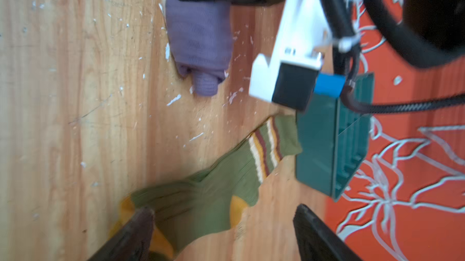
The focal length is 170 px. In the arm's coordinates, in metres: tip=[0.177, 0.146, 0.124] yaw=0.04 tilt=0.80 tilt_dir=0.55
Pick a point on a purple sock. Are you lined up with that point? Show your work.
Purple sock: pixel (198, 21)
Where the gripper would land if lowered vertically: (148, 158)
Offset right in the picture ≈ 0.031 m
Offset up in the picture ≈ 0.118 m
Picture right, in the arm's axes = (cos(yaw), sin(yaw)) = (cos(0.04), sin(0.04)) = (0.999, 0.040)
Picture up, in the arm's axes = (-sin(yaw), cos(yaw)) = (-0.040, 0.999)
Move = offset right × picture right + offset up × picture up = 0.031 × (0.999, 0.040) + 0.118 × (-0.040, 0.999) = (0.026, 0.119) m
New position = tip + move = (0.177, 0.146) + (0.026, 0.119) = (0.203, 0.265) m
Length of the move = √(0.026² + 0.119²) = 0.122 m
Lined up (within 0.02 m)? 0.122 ≥ 0.02, so no
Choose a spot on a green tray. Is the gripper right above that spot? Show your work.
Green tray: pixel (334, 130)
Where the gripper would land if lowered vertically: (148, 158)
Offset right in the picture ≈ 0.302 m
Offset up in the picture ≈ -0.002 m
Picture right, in the arm's axes = (cos(yaw), sin(yaw)) = (cos(0.04), sin(0.04)) = (0.999, 0.040)
Picture up, in the arm's axes = (-sin(yaw), cos(yaw)) = (-0.040, 0.999)
Move = offset right × picture right + offset up × picture up = 0.302 × (0.999, 0.040) + (-0.002) × (-0.040, 0.999) = (0.302, 0.010) m
New position = tip + move = (0.177, 0.146) + (0.302, 0.010) = (0.479, 0.156) m
Length of the move = √(0.302² + 0.010²) = 0.302 m
Lined up (within 0.02 m)? 0.302 ≥ 0.02, so no
